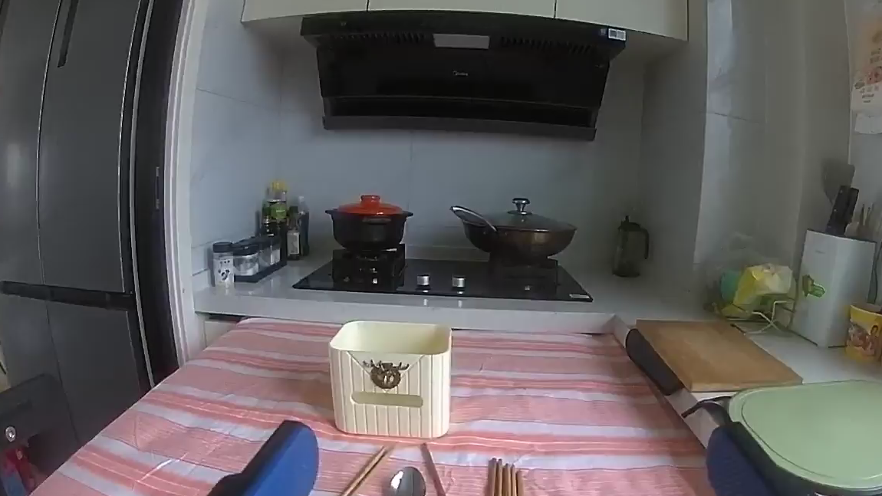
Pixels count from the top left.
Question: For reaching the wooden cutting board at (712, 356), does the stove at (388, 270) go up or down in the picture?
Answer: down

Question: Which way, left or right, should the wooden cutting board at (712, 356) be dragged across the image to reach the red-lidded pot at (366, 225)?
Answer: left

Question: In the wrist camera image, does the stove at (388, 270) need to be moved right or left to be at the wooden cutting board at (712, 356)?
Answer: right

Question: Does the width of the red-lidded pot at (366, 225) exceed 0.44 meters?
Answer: nope

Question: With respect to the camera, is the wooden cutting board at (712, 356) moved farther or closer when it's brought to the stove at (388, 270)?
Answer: farther

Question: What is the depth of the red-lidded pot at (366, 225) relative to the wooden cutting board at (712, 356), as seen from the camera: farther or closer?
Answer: farther

